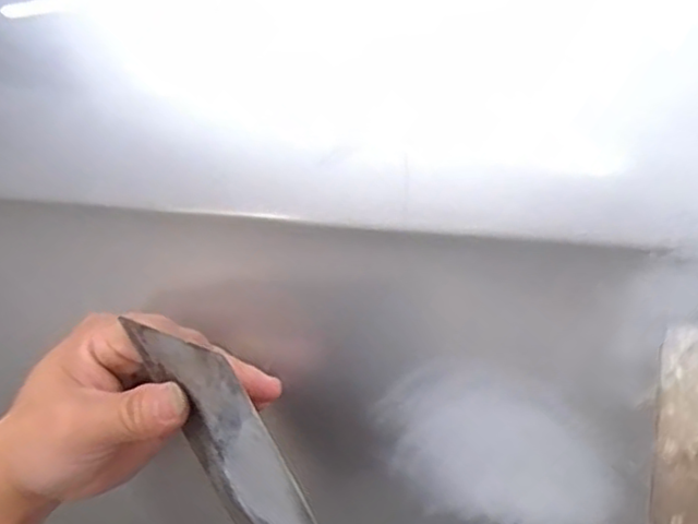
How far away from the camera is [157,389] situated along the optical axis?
0.309 m

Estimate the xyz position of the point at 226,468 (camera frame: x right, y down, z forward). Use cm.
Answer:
(-5.0, 8.6, 30.6)

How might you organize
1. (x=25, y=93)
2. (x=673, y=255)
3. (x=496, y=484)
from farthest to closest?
1. (x=25, y=93)
2. (x=496, y=484)
3. (x=673, y=255)

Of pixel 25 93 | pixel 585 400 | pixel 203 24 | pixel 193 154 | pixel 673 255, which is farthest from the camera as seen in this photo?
pixel 193 154

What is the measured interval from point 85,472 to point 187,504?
11.3 cm

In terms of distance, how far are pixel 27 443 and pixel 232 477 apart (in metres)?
0.087

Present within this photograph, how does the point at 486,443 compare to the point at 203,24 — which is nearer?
the point at 486,443

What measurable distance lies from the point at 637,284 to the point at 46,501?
27.2cm

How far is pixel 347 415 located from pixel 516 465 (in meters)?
0.081

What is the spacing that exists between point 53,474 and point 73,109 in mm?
261

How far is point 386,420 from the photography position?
1.066 feet

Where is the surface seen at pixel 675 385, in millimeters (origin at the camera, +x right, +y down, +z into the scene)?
(104, 40, 229)

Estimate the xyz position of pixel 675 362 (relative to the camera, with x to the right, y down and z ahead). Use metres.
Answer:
(0.105, 0.033, 0.231)

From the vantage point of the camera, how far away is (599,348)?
0.274 meters

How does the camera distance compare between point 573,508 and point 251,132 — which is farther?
point 251,132

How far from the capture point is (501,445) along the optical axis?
0.304m

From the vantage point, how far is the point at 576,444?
286 millimetres

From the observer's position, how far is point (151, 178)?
1.886 ft

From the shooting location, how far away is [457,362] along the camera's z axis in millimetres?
303

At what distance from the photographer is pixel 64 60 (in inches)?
17.44

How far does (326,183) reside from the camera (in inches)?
23.65

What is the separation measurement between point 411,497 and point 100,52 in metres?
0.296
